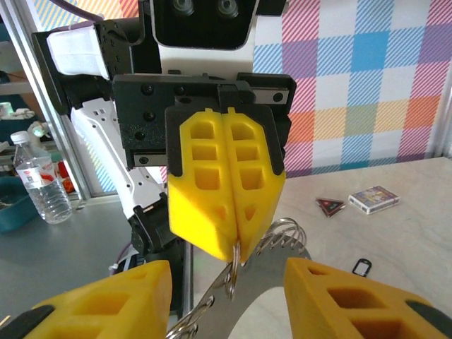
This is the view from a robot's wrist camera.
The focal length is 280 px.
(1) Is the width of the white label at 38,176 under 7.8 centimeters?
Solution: Yes.
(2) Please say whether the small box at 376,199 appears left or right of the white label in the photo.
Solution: Right.
